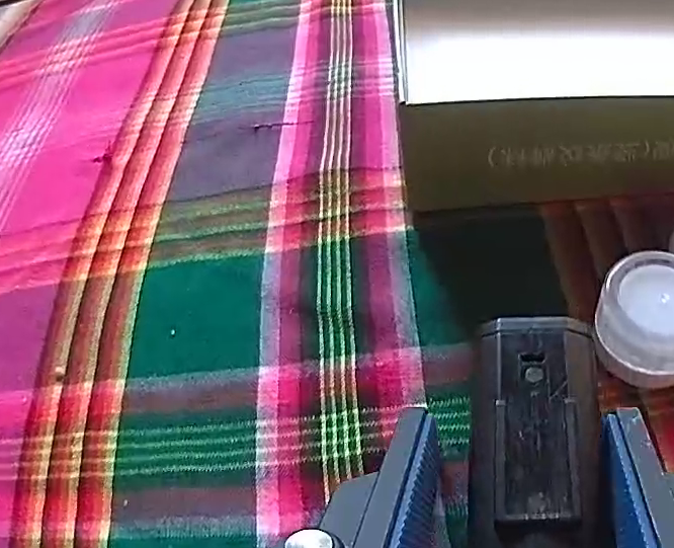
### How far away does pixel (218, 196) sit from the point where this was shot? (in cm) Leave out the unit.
19.1

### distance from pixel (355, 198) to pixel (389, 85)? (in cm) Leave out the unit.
5.7

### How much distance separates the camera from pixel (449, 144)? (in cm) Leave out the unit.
15.0

